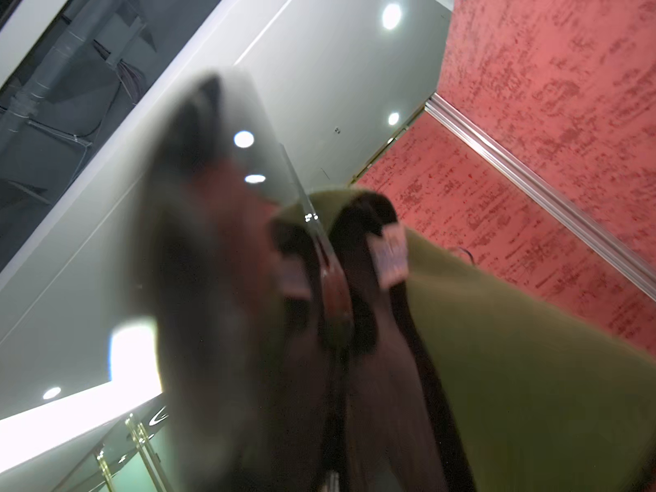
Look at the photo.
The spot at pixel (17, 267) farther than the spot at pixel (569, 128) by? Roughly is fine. 3 ft
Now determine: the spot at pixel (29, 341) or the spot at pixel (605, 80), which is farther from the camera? The spot at pixel (29, 341)
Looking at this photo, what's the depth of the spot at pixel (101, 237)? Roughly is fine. 5 ft
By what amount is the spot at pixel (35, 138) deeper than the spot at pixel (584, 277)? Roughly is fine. 2 ft
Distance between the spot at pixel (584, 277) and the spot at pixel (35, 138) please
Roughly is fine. 8 ft
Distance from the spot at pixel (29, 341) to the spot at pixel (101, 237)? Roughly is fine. 3 ft
